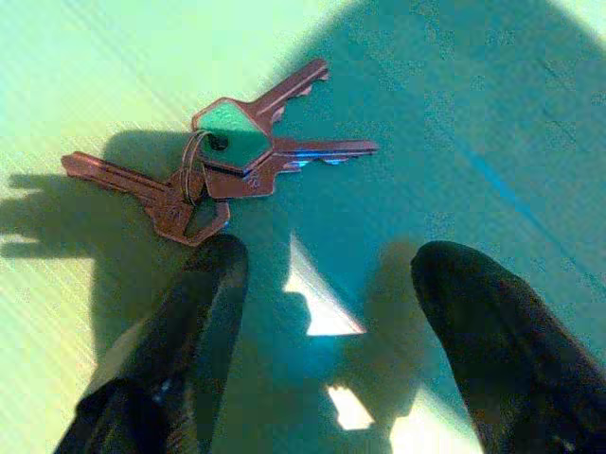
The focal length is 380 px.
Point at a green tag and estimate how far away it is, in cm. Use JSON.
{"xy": [225, 120], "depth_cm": 11.6}
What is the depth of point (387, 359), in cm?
10.9
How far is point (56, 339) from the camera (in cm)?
10.3
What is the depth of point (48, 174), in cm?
11.1
